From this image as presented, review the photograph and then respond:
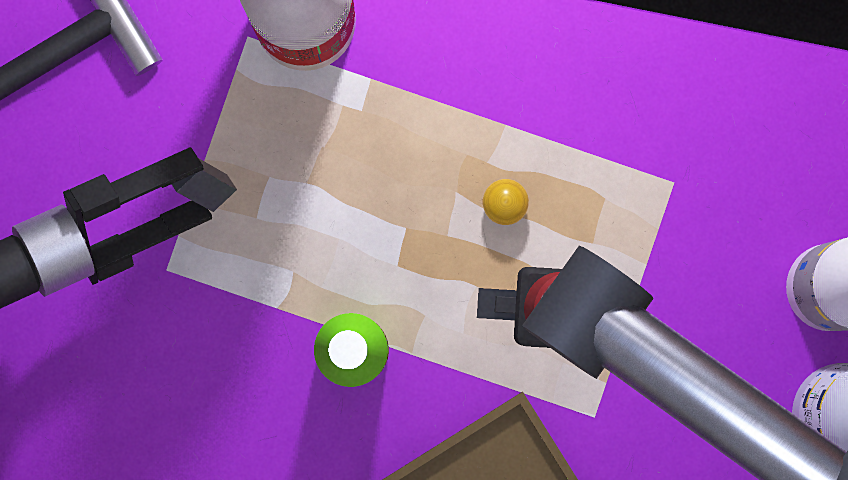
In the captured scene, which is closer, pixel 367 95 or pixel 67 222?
pixel 67 222

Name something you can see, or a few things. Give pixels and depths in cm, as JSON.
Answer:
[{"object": "block", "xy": [206, 187], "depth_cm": 216.1}, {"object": "ball", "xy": [505, 202], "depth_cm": 221.9}]

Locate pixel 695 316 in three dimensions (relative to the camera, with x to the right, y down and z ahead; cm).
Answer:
(23.5, 6.6, 225.6)

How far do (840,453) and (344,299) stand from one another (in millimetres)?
690

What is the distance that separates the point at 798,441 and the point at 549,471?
60.5 centimetres

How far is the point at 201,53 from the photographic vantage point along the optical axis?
2263 millimetres

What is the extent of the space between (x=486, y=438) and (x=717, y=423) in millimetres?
583

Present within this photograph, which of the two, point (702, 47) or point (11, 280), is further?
point (702, 47)

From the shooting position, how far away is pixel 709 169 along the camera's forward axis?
2.26m

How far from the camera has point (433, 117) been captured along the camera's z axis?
2.26 meters

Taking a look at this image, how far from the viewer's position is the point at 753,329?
7.400ft

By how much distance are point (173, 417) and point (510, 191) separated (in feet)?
1.15

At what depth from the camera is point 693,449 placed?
2251 mm

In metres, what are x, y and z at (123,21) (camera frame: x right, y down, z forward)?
(-0.258, -0.188, 2.238)

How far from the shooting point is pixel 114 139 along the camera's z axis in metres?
2.26

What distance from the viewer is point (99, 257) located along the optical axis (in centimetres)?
217.0

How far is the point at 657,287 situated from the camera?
88.84 inches
